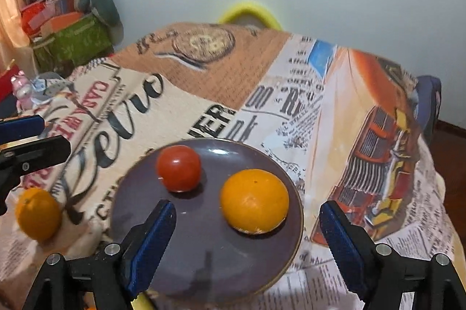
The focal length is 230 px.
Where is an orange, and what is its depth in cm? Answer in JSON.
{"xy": [253, 196], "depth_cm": 19.0}
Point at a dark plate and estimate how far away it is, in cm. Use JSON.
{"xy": [211, 263], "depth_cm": 18.4}
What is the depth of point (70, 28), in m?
0.89
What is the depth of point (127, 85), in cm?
36.2
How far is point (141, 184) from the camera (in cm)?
22.7
